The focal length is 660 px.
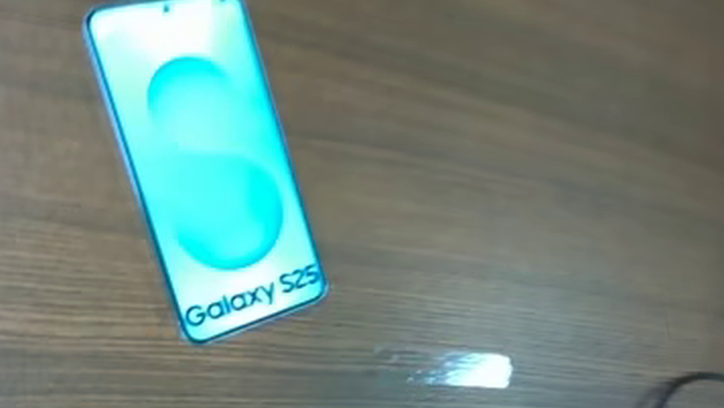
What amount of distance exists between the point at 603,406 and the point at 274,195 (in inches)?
9.37

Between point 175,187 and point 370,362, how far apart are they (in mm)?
124

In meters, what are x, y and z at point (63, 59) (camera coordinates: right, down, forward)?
(-0.121, -0.058, 0.266)

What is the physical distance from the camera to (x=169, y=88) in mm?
278

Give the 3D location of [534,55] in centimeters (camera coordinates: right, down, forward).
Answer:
(9.9, -8.4, 38.7)

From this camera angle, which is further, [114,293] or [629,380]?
[629,380]

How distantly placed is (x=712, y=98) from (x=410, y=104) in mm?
247

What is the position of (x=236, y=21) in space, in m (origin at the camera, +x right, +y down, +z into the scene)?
(-0.056, -0.080, 0.295)

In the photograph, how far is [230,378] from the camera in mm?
283

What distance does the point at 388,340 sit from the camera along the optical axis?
32.2cm

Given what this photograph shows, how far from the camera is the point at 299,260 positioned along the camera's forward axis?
29.7cm

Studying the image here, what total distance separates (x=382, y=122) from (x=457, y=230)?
0.227 feet

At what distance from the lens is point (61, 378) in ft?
0.825

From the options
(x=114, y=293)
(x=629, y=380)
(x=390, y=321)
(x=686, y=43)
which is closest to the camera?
(x=114, y=293)

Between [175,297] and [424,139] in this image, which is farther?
[424,139]

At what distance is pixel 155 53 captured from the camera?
27.7 cm

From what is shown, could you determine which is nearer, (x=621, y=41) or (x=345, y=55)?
(x=345, y=55)

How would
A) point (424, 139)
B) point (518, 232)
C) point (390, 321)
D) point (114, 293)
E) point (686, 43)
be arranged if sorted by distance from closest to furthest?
point (114, 293) < point (390, 321) < point (424, 139) < point (518, 232) < point (686, 43)

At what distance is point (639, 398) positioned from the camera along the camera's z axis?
1.315ft

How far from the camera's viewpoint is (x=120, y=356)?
0.263 m

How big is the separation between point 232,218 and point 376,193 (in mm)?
77

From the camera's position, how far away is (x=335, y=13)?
0.328 meters
